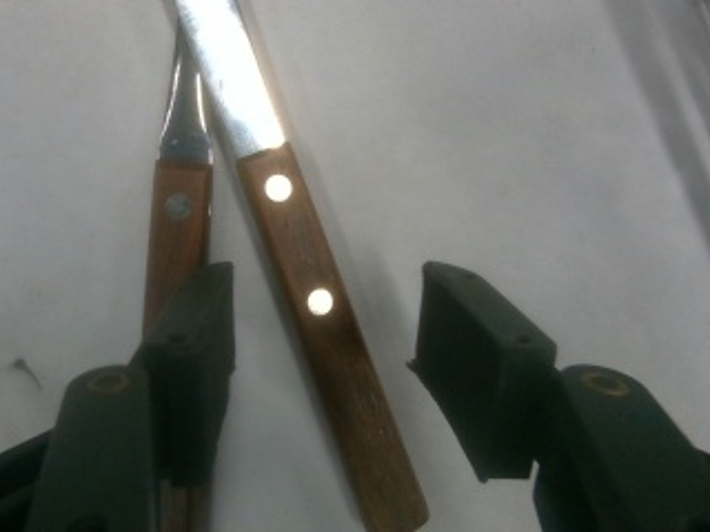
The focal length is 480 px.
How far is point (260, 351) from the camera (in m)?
0.123
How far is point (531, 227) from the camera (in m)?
0.124
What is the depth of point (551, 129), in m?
0.123
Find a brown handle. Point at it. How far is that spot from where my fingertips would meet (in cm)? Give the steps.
Where the fingertips would meet: at (323, 294), depth: about 11.2 cm
Brown handle: at (378, 468), depth: about 11.4 cm
Forward = object depth - fingertip depth = 11.4 - 11.2 = 0.2 cm
Right of the fingertips: about 1.3 cm
Down from the fingertips: about 4.2 cm
Distance = sqrt(forward^2 + right^2 + down^2) = sqrt(0.2^2 + 1.3^2 + 4.2^2) = 4.4 cm
